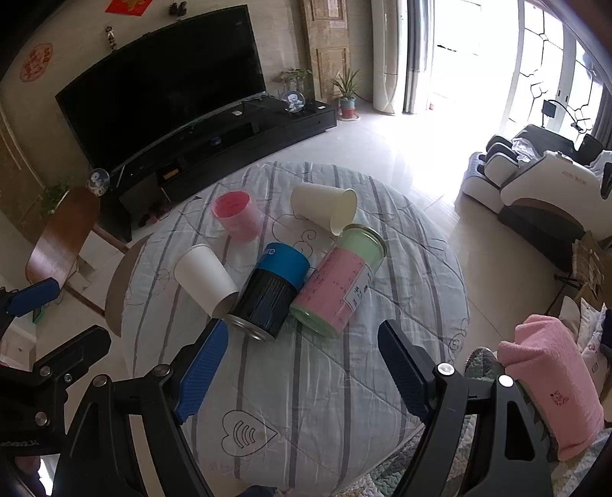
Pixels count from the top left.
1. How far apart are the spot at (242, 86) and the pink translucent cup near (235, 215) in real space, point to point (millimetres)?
1667 mm.
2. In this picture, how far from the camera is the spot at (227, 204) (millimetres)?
345 mm.
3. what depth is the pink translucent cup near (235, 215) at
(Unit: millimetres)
317 mm.
